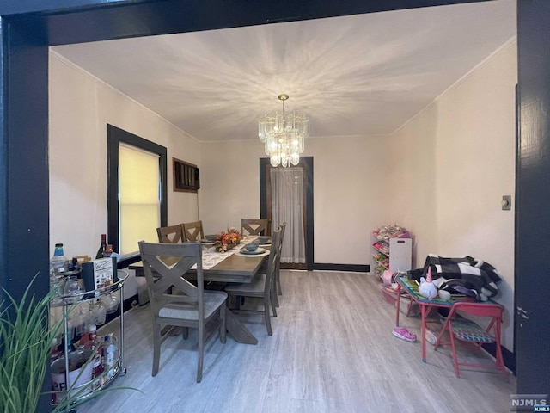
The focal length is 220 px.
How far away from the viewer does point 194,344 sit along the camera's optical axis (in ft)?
6.44

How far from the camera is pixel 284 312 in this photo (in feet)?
8.21

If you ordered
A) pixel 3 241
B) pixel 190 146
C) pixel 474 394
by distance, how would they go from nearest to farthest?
pixel 3 241 → pixel 474 394 → pixel 190 146

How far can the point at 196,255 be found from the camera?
1.46m

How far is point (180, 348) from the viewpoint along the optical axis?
1.91 metres

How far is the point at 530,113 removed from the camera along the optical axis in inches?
28.5

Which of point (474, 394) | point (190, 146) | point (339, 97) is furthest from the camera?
point (190, 146)

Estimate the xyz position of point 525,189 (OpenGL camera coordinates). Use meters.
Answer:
(0.85, 0.06, -0.75)

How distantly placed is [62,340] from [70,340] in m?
0.15

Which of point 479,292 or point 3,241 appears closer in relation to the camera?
point 3,241

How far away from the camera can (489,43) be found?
1613 millimetres

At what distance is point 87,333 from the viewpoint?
1.62 m

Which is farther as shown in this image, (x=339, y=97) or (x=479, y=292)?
(x=339, y=97)

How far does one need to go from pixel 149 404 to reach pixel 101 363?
484 mm

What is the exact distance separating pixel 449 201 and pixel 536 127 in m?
1.87

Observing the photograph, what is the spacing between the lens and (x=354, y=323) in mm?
2283

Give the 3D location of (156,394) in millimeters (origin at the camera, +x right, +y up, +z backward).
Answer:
(-768, -1220, -1438)

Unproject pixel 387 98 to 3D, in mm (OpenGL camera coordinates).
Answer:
(1270, 1221, -2508)

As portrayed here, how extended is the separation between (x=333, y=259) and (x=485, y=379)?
2.53m

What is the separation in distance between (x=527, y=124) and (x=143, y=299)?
3440 millimetres

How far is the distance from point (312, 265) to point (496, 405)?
111 inches

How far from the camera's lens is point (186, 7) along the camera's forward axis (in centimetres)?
81

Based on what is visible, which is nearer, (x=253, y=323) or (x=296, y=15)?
(x=296, y=15)
